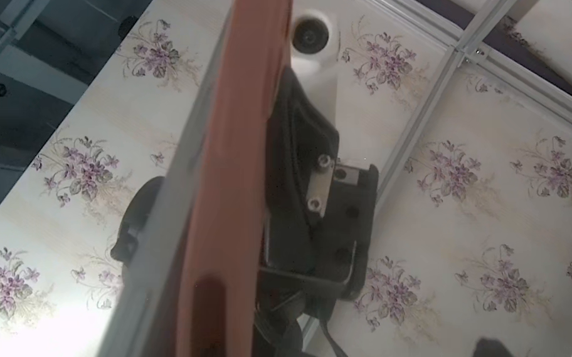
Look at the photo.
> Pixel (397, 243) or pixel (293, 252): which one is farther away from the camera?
Farther: pixel (397, 243)
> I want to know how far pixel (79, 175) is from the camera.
It's 786 mm away.
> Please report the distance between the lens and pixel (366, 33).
I'd say 780 mm.
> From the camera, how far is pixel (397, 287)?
753 mm or so.
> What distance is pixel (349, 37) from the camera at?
Somewhere near 782 mm.
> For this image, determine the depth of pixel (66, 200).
786 mm.
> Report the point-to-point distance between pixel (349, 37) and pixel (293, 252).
Just about 653 mm.
